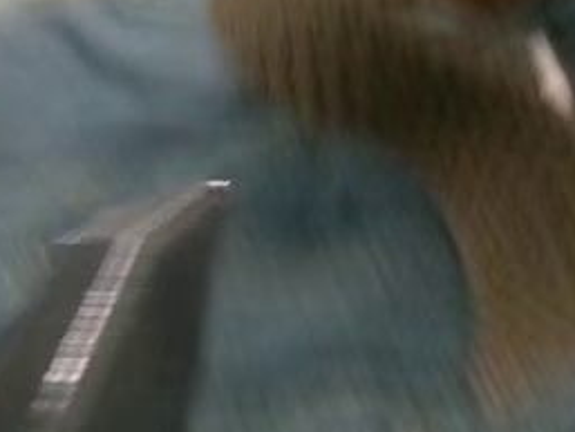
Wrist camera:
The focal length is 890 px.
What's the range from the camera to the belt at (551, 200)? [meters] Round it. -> 0.14
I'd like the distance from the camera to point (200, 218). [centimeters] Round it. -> 10
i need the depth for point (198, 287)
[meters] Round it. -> 0.09
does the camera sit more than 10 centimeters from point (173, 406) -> no
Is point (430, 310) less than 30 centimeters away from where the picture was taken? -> yes
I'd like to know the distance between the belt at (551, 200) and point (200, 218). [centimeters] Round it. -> 6
